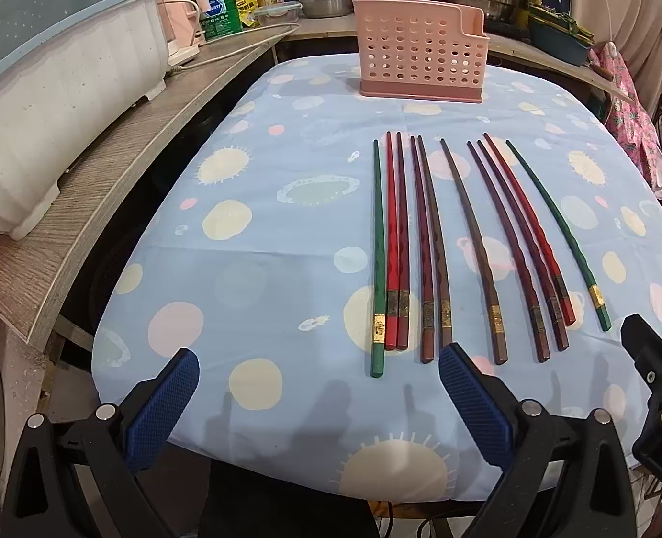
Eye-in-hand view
pixel (x=409, y=170) depth beyond pixel (x=235, y=285) (centimetres): 5.2
lens-to-pixel (x=439, y=461) distance (centimetres): 13.2
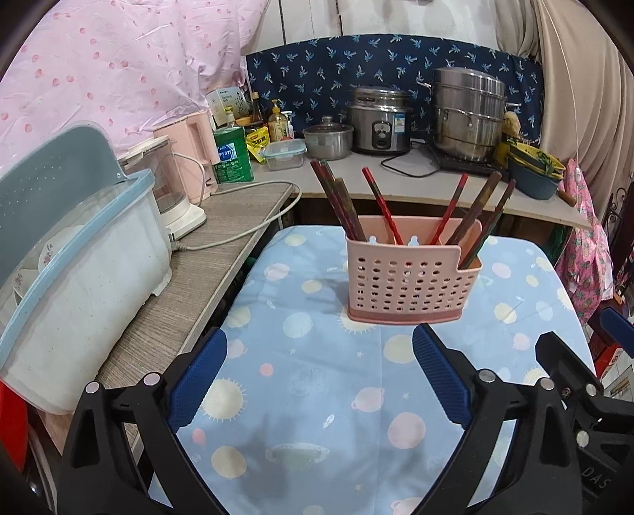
pixel (x=459, y=145) depth beyond pixel (x=285, y=247) (centimetres): 13.0
lens-to-pixel (x=281, y=84) distance (centimetres): 95.0
